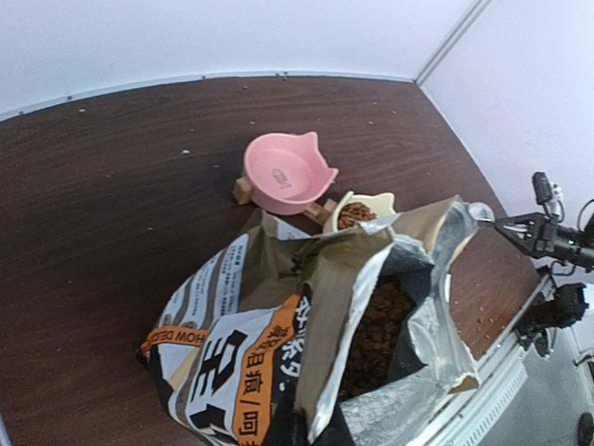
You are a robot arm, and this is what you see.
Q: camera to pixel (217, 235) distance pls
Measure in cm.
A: 41.8 cm
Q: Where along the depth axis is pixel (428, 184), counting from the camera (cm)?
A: 64.7 cm
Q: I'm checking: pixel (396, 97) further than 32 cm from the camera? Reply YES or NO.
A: YES
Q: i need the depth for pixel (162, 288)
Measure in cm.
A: 35.8 cm
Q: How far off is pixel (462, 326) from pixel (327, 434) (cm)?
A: 54.1 cm
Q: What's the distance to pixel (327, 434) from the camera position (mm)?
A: 64 mm
